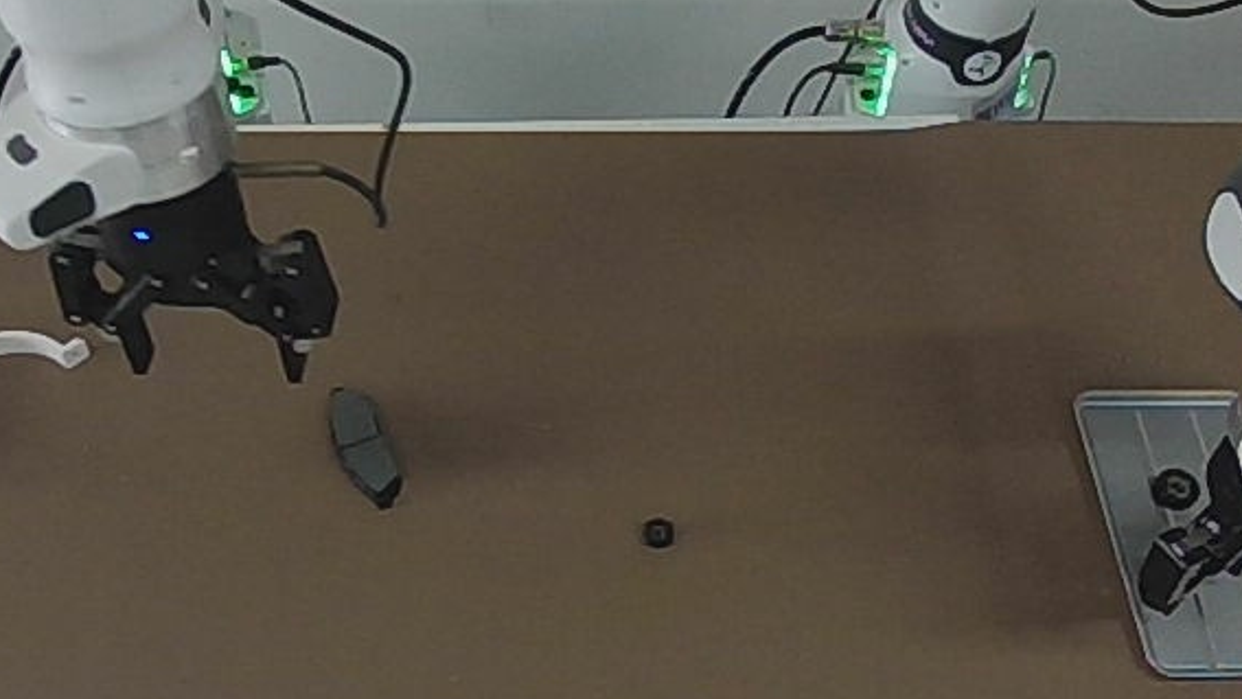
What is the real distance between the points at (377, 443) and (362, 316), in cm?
13.2
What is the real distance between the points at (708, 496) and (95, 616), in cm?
45.2
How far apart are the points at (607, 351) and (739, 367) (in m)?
0.107
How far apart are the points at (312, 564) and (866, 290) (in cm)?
51.2
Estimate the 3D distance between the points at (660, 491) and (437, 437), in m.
0.179
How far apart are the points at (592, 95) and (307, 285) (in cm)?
139.4
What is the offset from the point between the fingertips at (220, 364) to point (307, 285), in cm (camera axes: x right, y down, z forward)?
6.7, -4.1, -7.7
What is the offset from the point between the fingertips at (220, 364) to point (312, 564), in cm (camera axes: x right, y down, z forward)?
2.0, 14.2, 18.0
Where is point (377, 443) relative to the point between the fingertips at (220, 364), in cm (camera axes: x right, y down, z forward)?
6.0, 5.7, 23.3
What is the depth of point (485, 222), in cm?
118.0
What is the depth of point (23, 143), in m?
0.619
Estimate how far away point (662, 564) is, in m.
0.985
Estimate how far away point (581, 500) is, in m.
1.014
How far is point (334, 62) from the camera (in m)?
1.971
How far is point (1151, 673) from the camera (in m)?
0.936
